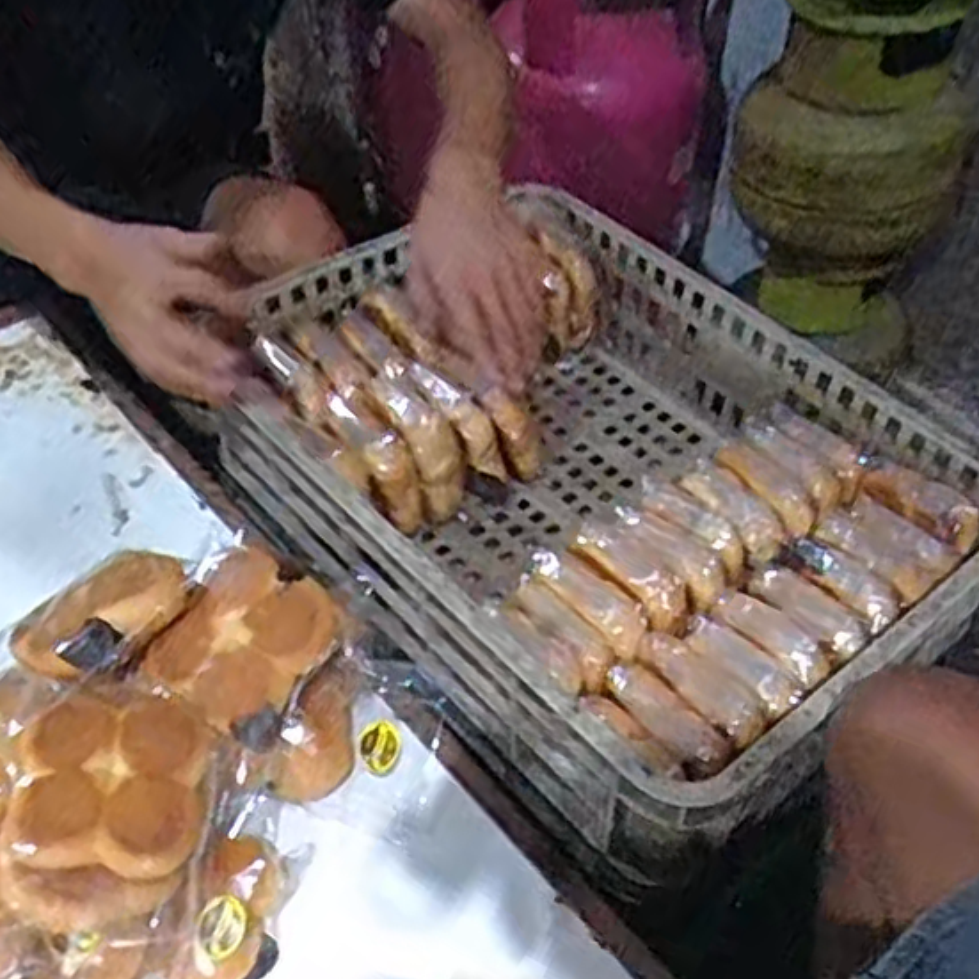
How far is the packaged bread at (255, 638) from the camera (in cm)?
67.9
